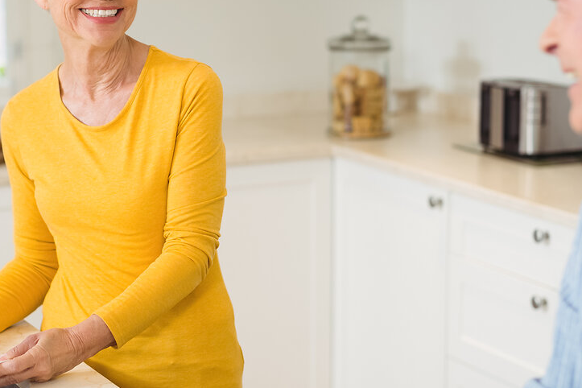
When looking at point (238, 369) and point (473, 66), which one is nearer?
point (238, 369)

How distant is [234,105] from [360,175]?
2.29ft

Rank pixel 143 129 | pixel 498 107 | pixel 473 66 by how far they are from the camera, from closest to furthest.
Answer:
pixel 143 129, pixel 498 107, pixel 473 66

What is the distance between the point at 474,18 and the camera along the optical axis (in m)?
3.85

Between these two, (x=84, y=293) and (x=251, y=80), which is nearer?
(x=84, y=293)

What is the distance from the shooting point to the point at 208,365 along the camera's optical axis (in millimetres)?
1858

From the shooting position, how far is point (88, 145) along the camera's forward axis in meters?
1.82

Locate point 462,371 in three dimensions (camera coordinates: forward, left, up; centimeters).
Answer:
(307, -43, -45)

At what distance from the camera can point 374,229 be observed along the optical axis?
335cm

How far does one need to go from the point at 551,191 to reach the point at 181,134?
4.29 ft

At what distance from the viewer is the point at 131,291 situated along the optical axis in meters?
1.72

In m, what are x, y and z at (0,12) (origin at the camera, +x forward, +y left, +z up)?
(3.74, 0.90, 0.56)

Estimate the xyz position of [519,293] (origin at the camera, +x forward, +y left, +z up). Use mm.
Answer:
(2830, -529, -230)

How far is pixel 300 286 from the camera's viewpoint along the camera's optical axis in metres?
3.52

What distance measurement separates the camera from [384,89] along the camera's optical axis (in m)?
3.59

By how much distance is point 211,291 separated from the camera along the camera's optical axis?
1874 mm

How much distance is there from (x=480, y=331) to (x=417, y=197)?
0.39 m

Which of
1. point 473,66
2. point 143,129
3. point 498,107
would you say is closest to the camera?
point 143,129

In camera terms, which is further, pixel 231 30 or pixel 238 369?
pixel 231 30

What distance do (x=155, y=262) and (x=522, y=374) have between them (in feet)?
4.44

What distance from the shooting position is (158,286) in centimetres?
173

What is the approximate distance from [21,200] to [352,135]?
5.76ft

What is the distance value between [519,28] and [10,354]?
2399 mm
